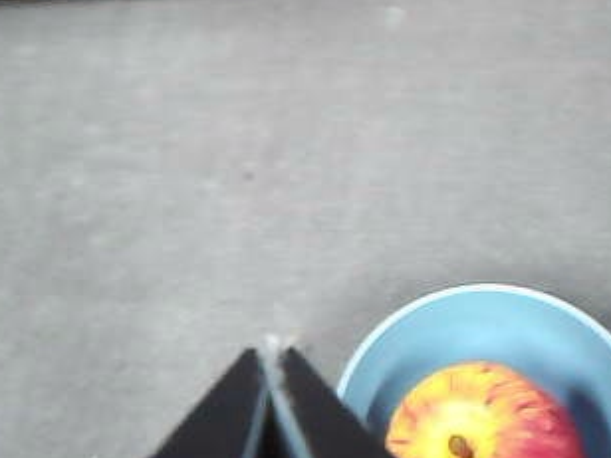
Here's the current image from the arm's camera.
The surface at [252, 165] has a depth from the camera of 494 millimetres.
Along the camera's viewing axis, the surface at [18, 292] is 496 millimetres out.
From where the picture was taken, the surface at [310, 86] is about 510 millimetres away.
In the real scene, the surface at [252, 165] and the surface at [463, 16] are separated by 145 millimetres, point to point.
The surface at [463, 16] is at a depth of 504 millimetres.
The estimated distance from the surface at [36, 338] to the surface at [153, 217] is 90 millimetres.
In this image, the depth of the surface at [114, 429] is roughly 441 millimetres.
